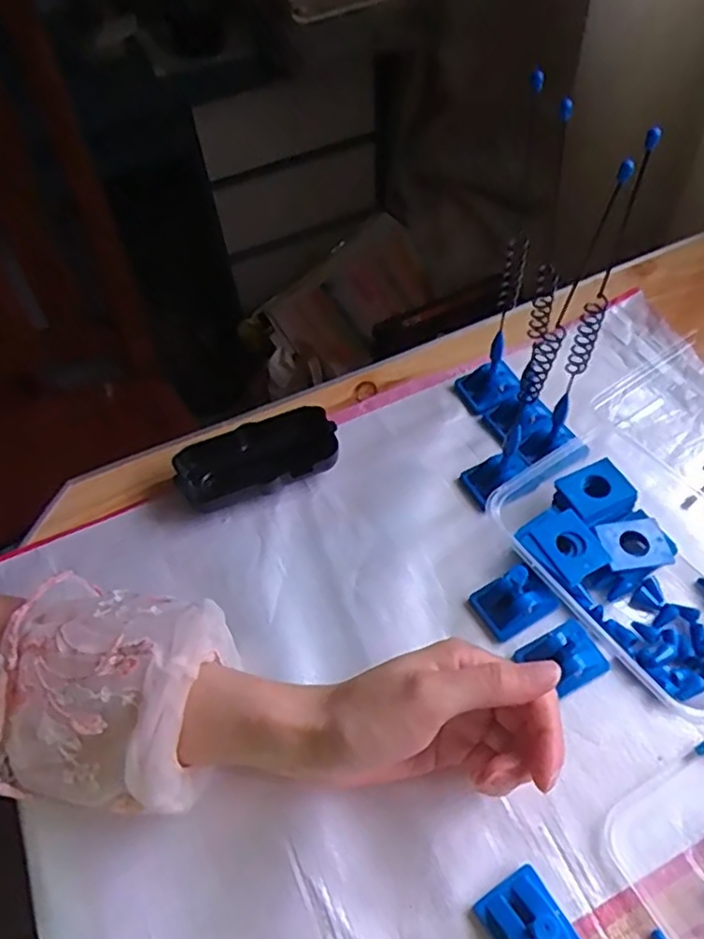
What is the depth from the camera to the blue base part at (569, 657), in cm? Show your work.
Edges: (513, 660), (577, 622)
Actual size across the view ≈ 4.2 cm
Size in pixels = √((577 - 513)² + (660 - 622)²) = 74 px
Focal length ≈ 670 px
Depth = focal length × actual size / size in pixels = 670 × 4.2 / 74 = 38.0 cm
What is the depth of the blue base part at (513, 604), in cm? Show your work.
Edges: (481, 624), (543, 582)
Actual size across the view ≈ 4.4 cm
Size in pixels = √((543 - 481)² + (624 - 582)²) = 75 px
Depth = focal length × actual size / size in pixels = 670 × 4.4 / 75 = 39.3 cm
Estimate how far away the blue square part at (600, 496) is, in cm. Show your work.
Edges: (554, 508), (624, 477)
Actual size across the view ≈ 4.9 cm
Size in pixels = √((624 - 554)² + (508 - 477)²) = 77 px
Depth = focal length × actual size / size in pixels = 670 × 4.9 / 77 = 42.6 cm
